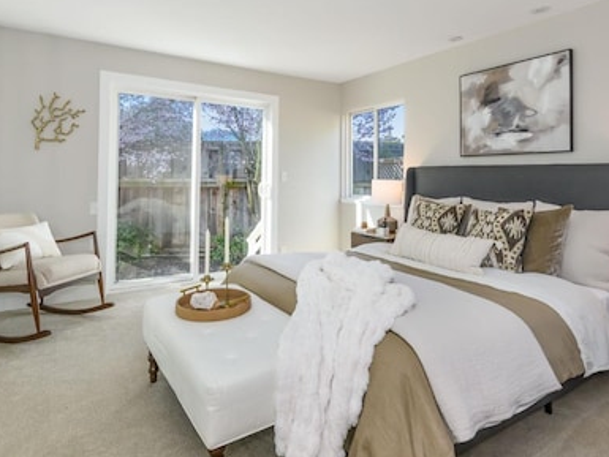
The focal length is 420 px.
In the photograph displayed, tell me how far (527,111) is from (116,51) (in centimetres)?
388

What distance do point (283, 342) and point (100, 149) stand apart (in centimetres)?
337

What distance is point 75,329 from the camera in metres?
3.43

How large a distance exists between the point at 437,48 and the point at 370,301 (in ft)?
10.6

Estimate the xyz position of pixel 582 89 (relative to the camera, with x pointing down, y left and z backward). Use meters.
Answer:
(-1.04, -2.09, -3.05)

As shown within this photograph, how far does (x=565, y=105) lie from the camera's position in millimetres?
3120

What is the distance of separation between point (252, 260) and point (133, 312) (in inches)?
54.7

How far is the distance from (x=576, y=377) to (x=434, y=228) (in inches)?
55.4

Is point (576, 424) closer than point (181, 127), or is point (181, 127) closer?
point (576, 424)

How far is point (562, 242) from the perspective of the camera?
8.67ft

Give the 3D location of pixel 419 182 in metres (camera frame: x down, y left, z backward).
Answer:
(-0.46, -1.17, -4.16)

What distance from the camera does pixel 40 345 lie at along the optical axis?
123 inches

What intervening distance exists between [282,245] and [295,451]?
147 inches

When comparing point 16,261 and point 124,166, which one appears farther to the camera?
point 124,166

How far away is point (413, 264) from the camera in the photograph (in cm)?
290

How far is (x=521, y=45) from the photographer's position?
341cm

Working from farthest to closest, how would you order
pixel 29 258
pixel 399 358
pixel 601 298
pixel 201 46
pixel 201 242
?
pixel 201 242, pixel 201 46, pixel 29 258, pixel 601 298, pixel 399 358

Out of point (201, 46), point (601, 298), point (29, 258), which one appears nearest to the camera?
point (601, 298)

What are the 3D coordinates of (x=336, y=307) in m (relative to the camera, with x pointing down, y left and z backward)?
(0.35, -0.15, -1.88)

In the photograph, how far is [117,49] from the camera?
13.9 feet

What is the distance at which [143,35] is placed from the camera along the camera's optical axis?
3.89m

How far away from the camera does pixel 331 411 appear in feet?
5.32

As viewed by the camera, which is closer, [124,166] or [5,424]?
[5,424]
